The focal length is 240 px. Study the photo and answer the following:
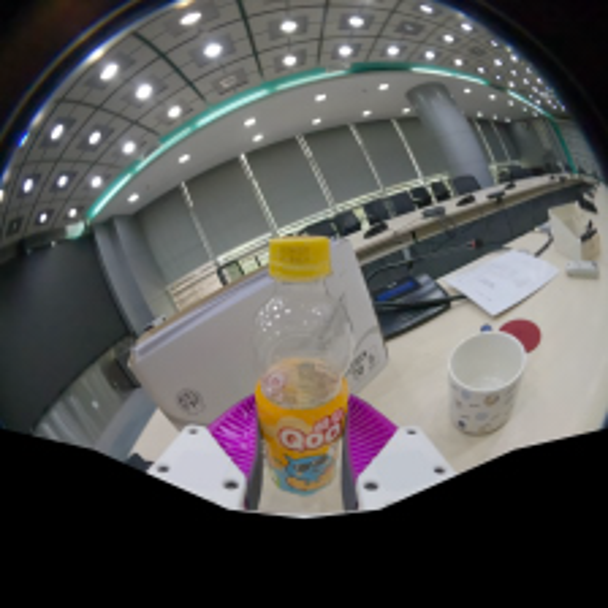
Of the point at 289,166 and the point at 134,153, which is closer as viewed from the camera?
the point at 134,153

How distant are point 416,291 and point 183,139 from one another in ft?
12.12

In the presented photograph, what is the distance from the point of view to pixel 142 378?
7.49 inches

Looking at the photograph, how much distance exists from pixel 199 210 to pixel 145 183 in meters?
1.50

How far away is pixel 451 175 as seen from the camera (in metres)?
3.47

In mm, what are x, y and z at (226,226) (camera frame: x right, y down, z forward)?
(-1634, -1610, 4631)

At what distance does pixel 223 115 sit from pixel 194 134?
52.8cm

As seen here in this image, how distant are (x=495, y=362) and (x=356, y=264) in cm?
23.0

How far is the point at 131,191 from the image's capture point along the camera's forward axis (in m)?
2.97

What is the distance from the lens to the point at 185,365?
21.4 cm

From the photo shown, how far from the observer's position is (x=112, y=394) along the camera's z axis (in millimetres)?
2867

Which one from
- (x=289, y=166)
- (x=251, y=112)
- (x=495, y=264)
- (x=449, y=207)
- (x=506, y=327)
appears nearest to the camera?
(x=506, y=327)

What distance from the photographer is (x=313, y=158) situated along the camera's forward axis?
15.090ft

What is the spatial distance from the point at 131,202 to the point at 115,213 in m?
0.42

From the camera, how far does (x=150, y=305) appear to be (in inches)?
147.96

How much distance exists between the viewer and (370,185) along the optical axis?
4976 mm

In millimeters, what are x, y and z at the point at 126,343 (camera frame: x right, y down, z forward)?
(-3201, 722, 3313)

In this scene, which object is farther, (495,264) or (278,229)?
(278,229)

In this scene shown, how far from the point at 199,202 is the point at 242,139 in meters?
1.64

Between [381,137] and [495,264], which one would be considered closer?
[495,264]

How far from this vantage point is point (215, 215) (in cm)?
452.7

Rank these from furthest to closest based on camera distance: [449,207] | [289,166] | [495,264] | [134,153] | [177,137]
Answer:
1. [289,166]
2. [177,137]
3. [134,153]
4. [449,207]
5. [495,264]

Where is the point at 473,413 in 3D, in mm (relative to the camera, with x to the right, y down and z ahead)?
(168, 110, 169)
